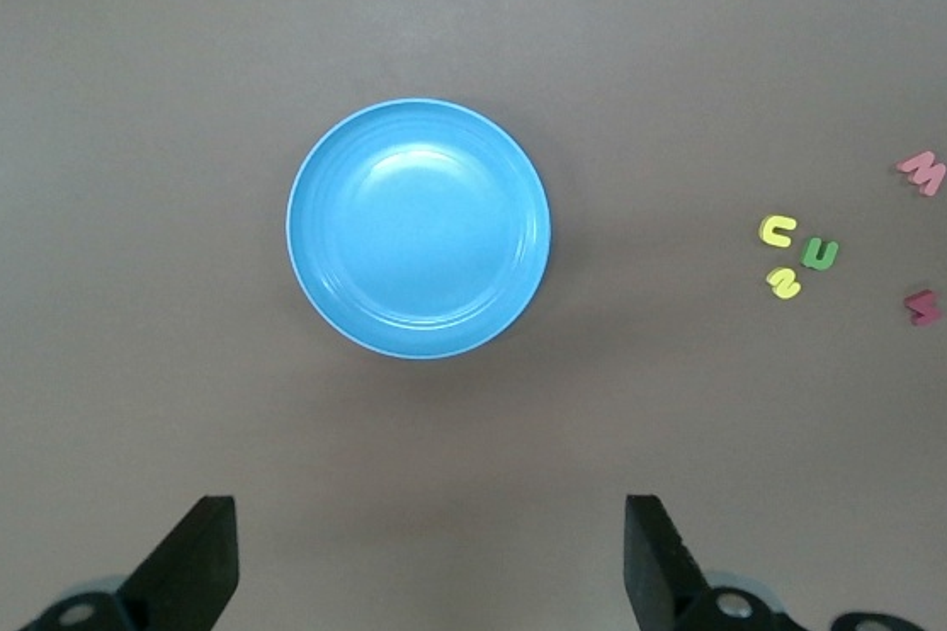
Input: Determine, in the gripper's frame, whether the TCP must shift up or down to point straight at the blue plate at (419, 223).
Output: up
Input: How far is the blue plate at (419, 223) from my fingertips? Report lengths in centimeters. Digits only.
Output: 36.1
